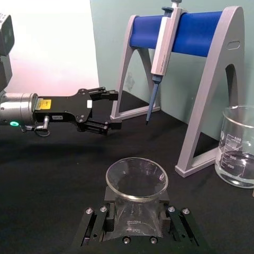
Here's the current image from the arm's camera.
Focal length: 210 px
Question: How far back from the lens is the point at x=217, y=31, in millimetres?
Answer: 305 millimetres

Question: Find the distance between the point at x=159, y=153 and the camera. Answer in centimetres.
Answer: 44.9 centimetres

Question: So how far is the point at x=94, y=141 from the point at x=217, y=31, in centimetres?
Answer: 34.0 centimetres

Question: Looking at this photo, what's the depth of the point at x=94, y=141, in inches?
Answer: 19.9 inches

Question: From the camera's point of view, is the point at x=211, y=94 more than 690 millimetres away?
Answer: No

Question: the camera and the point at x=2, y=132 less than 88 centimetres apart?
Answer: Yes

